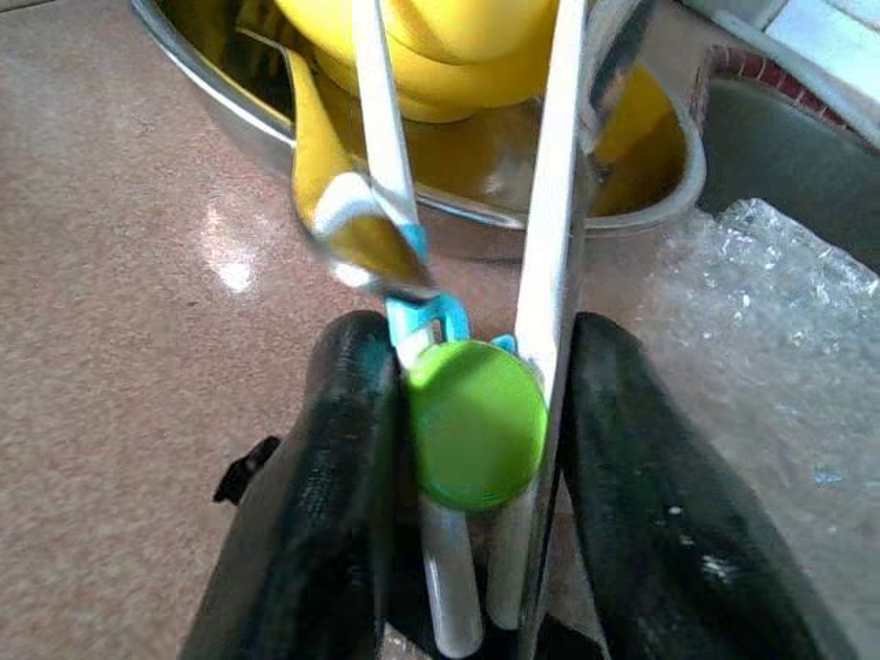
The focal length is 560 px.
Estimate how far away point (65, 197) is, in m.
0.120
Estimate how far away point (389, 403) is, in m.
0.078
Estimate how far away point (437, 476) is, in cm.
7.9
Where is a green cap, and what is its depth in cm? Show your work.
Location: (473, 425)
Opposite edges: (473, 340), (484, 510)
Span in the image = √((484 − 473)² + (510 − 340)²) = 170 px
Real span ≈ 2.4 cm
Distance from the camera = focal length × real span ÷ span in the image = 560 × 2.4 ÷ 170 = 7.9 cm
